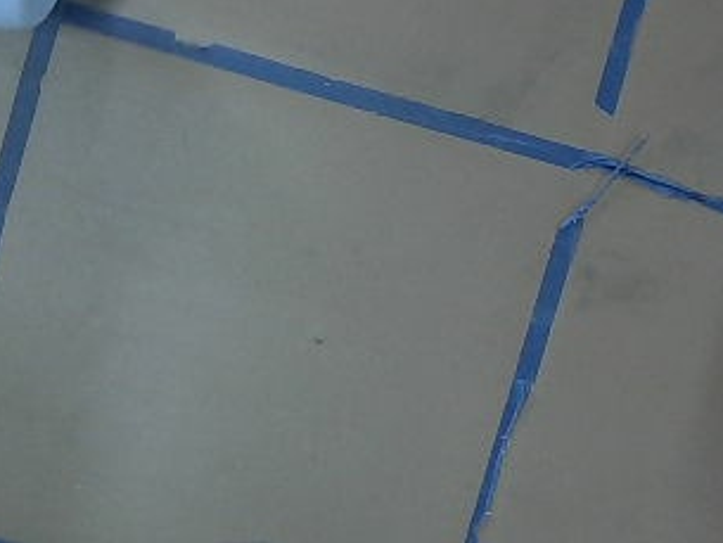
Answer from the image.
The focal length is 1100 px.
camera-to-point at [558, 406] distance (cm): 49.4
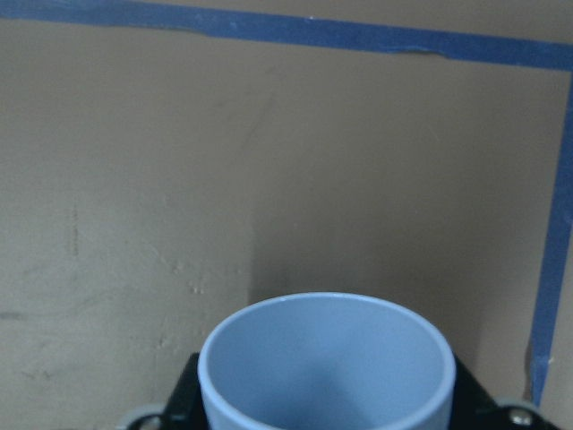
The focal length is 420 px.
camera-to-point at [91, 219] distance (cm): 19.1
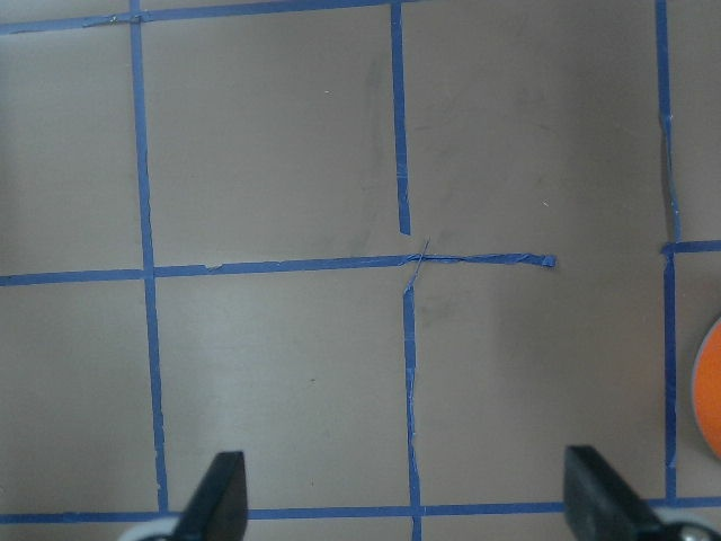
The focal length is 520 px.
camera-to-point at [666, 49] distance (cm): 46.3
